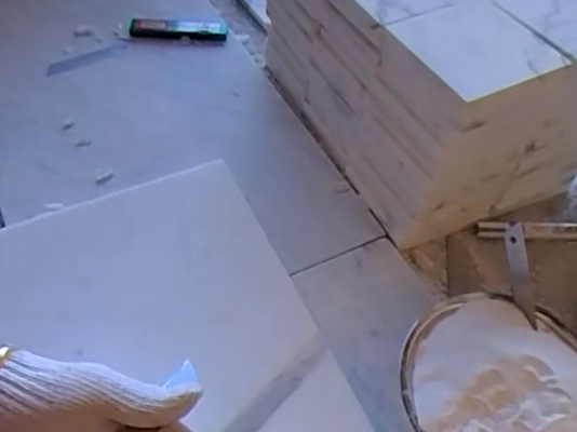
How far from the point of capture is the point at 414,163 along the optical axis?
50.7 centimetres

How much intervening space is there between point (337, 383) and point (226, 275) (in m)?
0.132

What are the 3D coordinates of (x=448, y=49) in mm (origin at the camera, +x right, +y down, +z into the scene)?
(123, -128, 472)

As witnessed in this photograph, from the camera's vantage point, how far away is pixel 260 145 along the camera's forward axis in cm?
62.8

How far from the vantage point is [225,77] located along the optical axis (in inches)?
27.67

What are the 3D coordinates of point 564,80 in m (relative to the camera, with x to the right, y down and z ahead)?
(0.211, -0.103, 0.471)

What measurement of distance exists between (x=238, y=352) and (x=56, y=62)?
427mm

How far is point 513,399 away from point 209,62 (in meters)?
0.496

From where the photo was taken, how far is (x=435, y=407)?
423 millimetres

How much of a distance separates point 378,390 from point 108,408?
0.203m

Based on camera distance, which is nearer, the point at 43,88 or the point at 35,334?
the point at 35,334

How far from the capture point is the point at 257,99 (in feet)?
2.208

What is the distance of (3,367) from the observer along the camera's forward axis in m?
0.394

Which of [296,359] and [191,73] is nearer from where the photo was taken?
[296,359]

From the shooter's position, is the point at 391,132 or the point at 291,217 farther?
the point at 291,217

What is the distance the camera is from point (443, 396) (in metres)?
0.427

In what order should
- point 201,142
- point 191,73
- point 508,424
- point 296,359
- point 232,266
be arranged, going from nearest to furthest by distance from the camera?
point 508,424, point 296,359, point 232,266, point 201,142, point 191,73

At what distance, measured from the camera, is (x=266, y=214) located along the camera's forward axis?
57.7 centimetres

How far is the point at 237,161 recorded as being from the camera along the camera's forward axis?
0.616 m

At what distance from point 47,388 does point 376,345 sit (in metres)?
0.247

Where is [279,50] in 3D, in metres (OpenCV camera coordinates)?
(-0.010, -0.185, 0.688)

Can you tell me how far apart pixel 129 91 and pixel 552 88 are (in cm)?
42.7

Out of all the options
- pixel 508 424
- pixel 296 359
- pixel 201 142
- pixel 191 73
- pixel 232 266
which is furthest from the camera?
pixel 191 73
